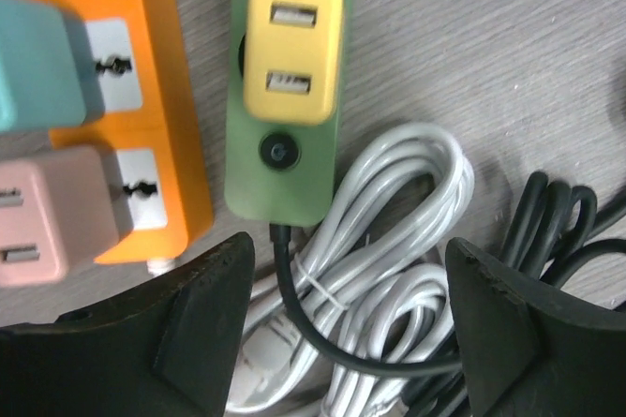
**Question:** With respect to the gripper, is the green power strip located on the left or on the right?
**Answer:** left

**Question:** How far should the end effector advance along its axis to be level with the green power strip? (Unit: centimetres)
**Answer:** 2.5

